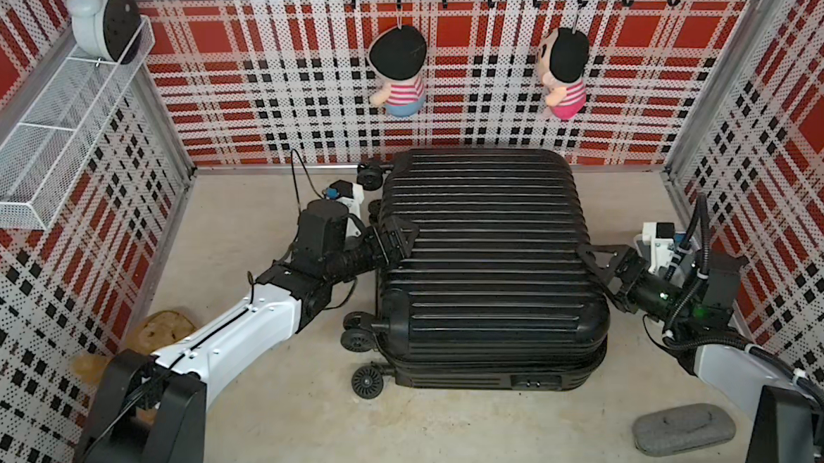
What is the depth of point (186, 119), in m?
1.16
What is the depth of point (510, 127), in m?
1.23
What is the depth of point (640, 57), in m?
1.06
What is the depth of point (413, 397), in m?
0.88
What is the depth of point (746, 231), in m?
1.03
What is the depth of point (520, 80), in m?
1.11
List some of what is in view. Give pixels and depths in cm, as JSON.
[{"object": "doll with pink skirt", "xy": [564, 53], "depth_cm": 97.5}, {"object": "doll with blue shorts", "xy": [397, 53], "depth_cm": 94.1}]
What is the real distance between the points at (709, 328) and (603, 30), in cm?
61.5
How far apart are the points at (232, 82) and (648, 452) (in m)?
1.04
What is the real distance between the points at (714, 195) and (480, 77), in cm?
57.6
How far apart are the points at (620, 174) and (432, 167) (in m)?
0.58
